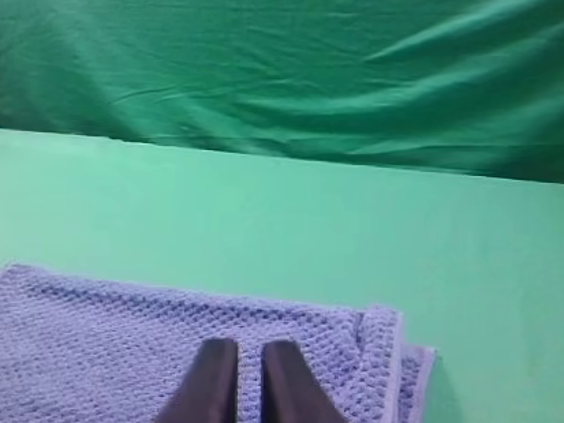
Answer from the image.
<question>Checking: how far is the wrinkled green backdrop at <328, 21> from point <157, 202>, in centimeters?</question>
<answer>25.5 cm</answer>
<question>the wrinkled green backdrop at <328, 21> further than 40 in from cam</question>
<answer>no</answer>
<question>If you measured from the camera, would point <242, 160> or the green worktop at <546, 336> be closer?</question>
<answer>the green worktop at <546, 336></answer>
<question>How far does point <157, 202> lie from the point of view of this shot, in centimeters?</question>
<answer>81.8 cm</answer>
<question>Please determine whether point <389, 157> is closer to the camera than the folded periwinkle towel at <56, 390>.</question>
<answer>no</answer>
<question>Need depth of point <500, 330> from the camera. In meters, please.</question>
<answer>0.611 m</answer>
